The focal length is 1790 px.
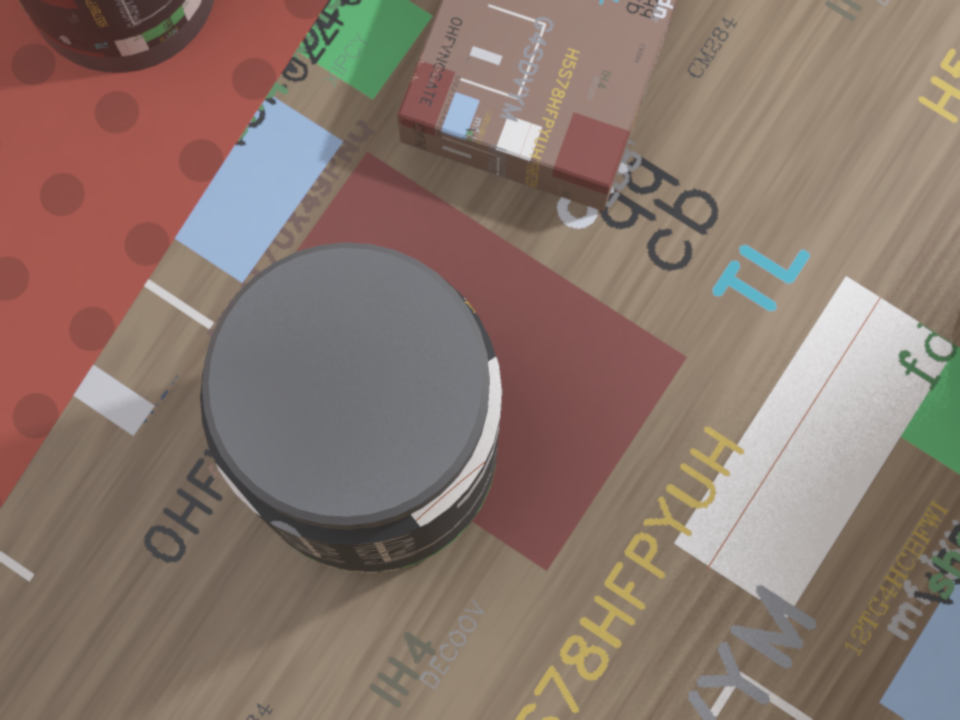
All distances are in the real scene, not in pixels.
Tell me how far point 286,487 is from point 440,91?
0.169m

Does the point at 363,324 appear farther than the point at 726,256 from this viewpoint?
No

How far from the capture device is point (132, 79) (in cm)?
60.4

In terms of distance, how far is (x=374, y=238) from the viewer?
0.593 metres

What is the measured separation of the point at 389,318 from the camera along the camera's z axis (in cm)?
46.8

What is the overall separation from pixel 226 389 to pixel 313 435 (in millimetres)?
26

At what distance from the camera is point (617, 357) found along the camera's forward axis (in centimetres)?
58.5

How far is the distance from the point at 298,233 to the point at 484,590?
13.3cm

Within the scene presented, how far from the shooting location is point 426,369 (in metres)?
0.465

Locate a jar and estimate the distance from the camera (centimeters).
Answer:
(354, 405), 46.3 centimeters

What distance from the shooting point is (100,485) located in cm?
57.7

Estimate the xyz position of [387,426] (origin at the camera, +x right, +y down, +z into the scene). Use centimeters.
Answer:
(-2.4, 1.7, 46.2)

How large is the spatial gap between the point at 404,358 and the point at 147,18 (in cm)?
17.3

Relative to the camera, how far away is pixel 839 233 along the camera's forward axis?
59.4cm

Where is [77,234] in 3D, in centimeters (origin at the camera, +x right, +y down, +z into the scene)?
(-13.4, -4.2, 59.3)

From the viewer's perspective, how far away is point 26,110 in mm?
601

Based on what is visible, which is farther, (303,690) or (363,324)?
(303,690)
